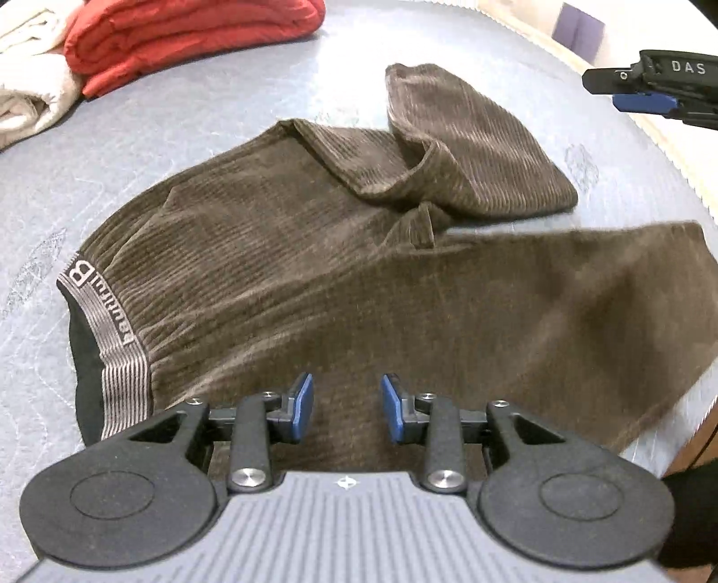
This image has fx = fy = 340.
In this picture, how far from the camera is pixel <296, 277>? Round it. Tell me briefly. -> 10 inches or so.
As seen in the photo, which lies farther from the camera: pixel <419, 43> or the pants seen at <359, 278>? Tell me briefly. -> Pixel <419, 43> is deeper.
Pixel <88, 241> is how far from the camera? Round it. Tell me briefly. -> Pixel <88, 241> sits about 10 inches away.
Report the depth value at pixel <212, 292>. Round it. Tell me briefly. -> It's roughly 10 inches from the lens.
